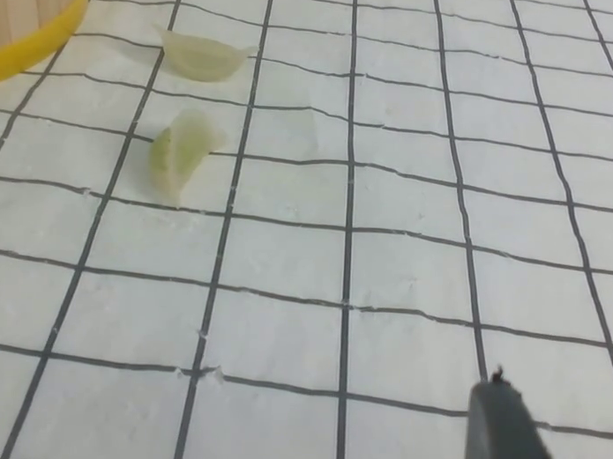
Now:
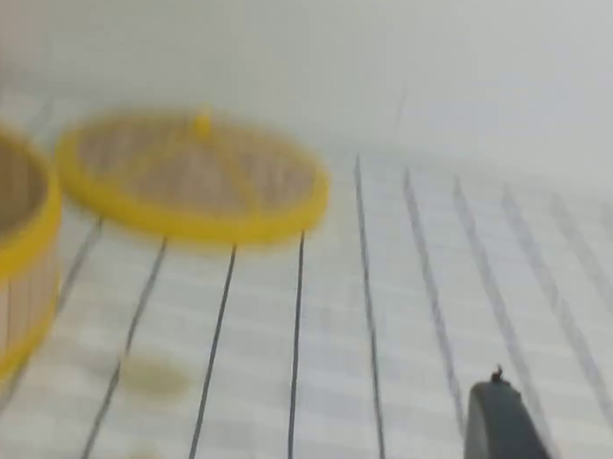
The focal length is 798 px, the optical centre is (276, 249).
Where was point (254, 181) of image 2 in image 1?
out of view
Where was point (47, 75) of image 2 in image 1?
out of view
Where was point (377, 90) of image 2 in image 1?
out of view
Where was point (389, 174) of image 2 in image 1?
out of view
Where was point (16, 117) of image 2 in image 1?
out of view
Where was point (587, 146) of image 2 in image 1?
out of view
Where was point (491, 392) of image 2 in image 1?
on the gripper
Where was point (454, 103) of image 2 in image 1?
out of view
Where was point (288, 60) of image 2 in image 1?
out of view
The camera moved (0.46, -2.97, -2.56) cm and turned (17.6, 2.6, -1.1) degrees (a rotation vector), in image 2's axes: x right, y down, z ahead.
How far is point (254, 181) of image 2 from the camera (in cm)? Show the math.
Match in image 1: out of view, so can't triangulate
Estimated depth ≈ 60.8 cm
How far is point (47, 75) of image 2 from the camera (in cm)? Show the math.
Match in image 1: out of view, so can't triangulate
Estimated depth ≈ 76.1 cm
